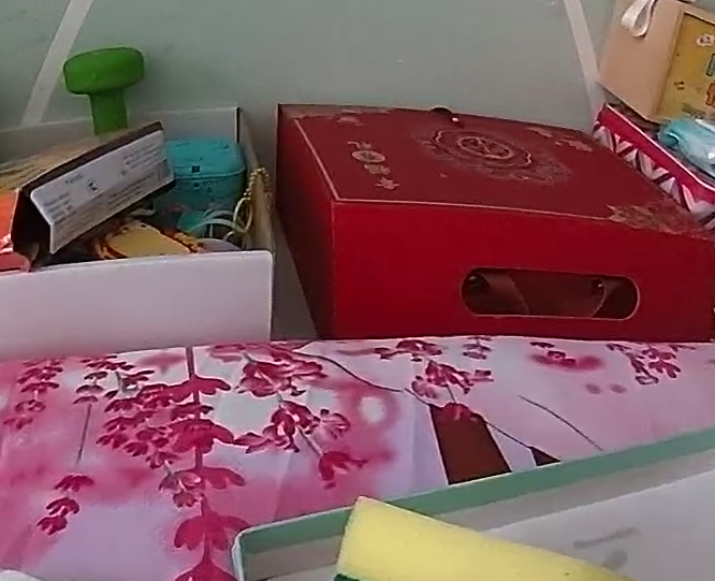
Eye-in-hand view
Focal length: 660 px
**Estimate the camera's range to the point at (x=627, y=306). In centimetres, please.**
Around 49.0 centimetres.

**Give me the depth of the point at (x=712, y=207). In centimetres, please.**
The camera is 54.4 centimetres from the point at (x=712, y=207).

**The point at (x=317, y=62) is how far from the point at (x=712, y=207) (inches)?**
That's roughly 15.2 inches.

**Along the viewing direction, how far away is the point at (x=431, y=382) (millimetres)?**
That's 338 millimetres.

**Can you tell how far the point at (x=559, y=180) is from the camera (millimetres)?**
Estimated at 527 millimetres.

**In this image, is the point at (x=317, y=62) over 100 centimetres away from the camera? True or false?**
False

